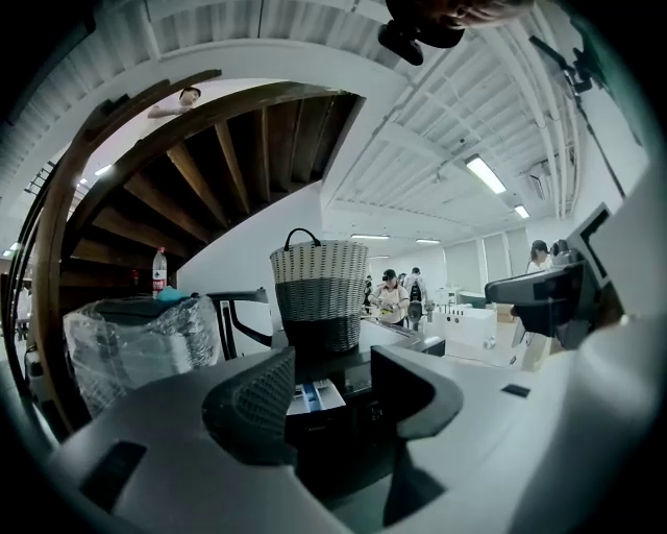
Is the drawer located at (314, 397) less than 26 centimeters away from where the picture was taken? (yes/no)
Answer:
no
